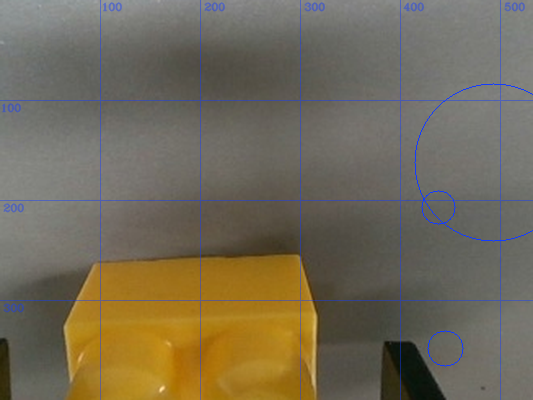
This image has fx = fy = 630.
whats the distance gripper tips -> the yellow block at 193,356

Around 10 mm.

